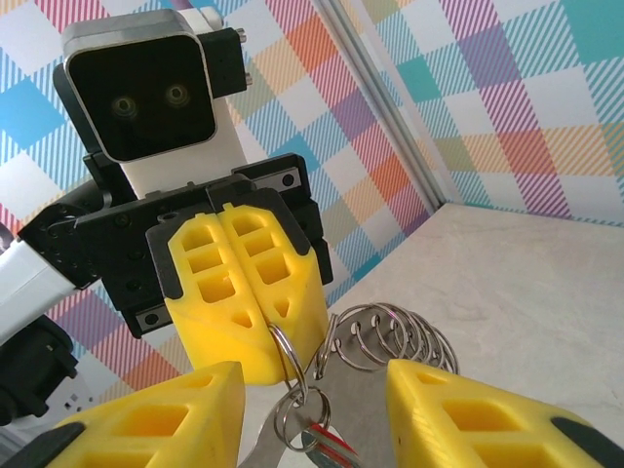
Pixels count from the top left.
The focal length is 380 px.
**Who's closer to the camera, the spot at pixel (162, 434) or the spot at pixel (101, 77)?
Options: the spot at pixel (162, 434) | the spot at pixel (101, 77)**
the spot at pixel (162, 434)

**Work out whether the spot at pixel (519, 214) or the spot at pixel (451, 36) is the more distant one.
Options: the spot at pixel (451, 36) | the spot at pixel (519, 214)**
the spot at pixel (519, 214)

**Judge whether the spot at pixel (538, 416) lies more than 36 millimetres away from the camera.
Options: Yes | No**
Yes

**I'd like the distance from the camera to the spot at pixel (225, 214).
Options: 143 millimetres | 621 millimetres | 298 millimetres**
143 millimetres

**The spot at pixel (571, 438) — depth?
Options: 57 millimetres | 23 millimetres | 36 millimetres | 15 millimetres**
57 millimetres

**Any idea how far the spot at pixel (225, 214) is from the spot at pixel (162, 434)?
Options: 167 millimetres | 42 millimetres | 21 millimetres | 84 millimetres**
84 millimetres

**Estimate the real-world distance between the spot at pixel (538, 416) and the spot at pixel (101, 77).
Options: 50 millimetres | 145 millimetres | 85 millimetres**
145 millimetres

